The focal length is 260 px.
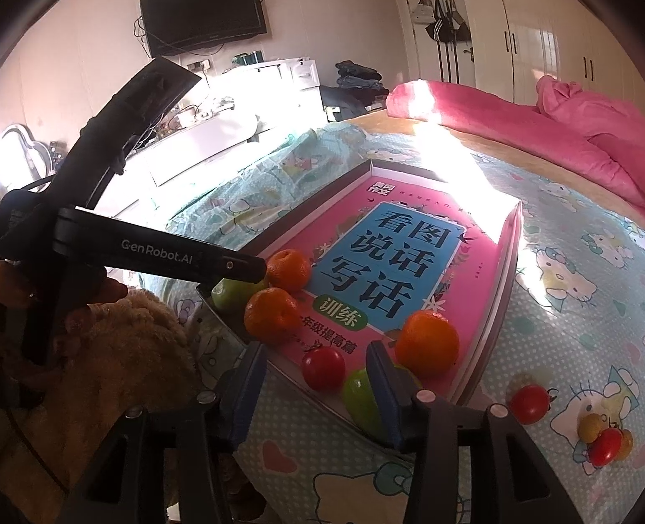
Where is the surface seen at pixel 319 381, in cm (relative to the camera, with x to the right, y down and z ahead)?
(-0.1, 7.2, 14.4)

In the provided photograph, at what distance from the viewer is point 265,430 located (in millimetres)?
149

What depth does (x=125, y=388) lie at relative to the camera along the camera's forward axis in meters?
0.12

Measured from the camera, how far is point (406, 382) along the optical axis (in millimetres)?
84

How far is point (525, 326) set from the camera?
0.16 metres

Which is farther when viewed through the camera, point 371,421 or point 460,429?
point 371,421

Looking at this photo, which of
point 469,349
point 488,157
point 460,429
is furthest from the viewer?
point 488,157

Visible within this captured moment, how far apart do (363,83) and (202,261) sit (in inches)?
88.52

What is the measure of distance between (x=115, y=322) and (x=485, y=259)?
12.87 inches

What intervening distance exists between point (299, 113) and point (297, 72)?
270 millimetres

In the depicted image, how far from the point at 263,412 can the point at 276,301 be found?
0.272 ft

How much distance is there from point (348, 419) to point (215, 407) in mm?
85

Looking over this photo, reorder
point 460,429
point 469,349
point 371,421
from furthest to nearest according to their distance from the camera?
point 469,349, point 371,421, point 460,429

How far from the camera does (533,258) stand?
0.21 meters

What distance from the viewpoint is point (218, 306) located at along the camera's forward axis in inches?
7.59

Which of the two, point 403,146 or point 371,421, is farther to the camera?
point 403,146

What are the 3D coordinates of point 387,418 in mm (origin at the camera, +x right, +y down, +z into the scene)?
(24, 56, 77)

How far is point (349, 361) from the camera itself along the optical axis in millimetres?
169

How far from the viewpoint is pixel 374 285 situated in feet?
0.70

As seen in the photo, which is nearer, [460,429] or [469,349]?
[460,429]

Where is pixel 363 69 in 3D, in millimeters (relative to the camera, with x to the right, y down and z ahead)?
(349, -1644, 1710)

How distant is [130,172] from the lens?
0.82 meters

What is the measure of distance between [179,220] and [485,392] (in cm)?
46.6
